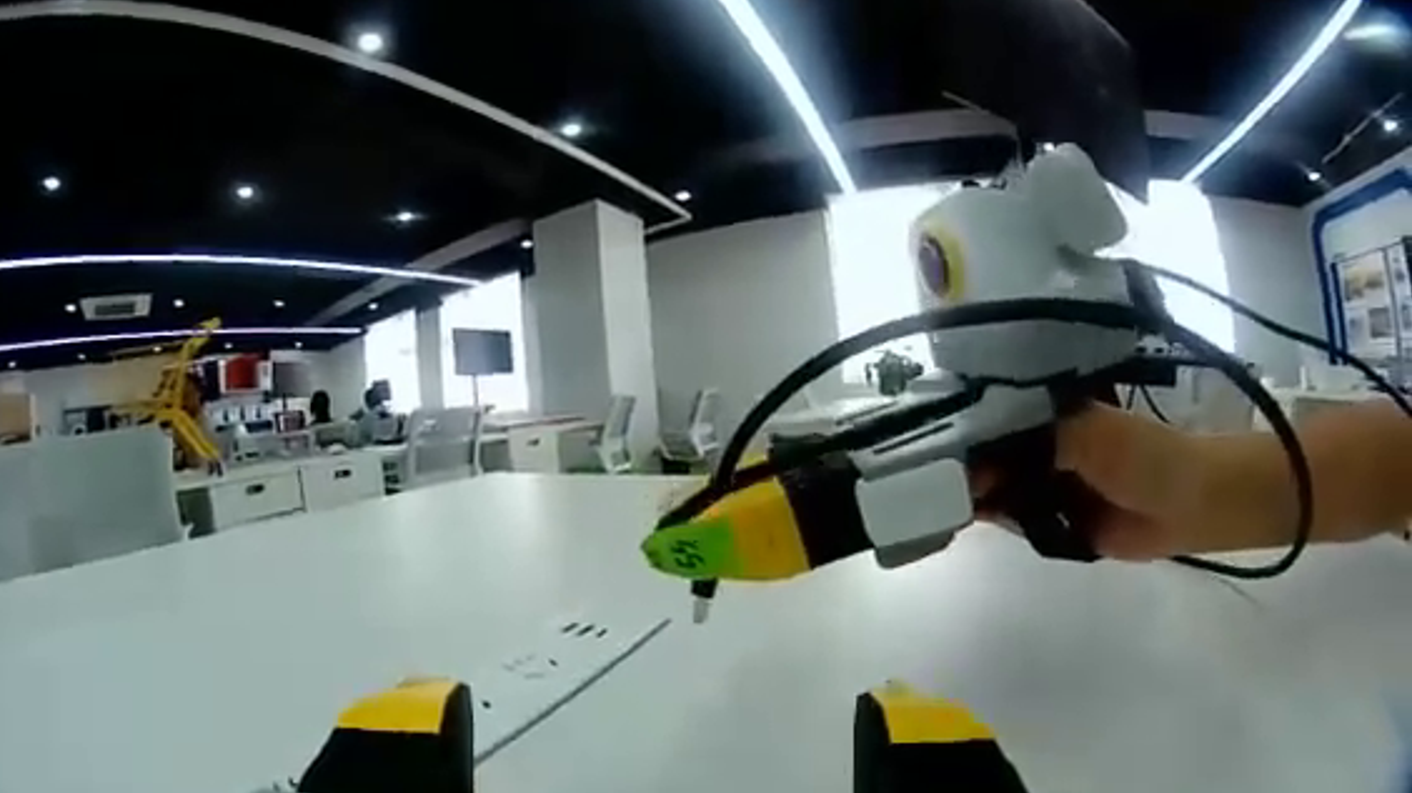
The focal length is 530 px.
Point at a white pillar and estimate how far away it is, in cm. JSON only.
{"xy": [594, 311], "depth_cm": 398.0}
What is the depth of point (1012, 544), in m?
0.306
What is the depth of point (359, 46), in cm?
160.5
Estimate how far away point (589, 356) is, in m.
4.064
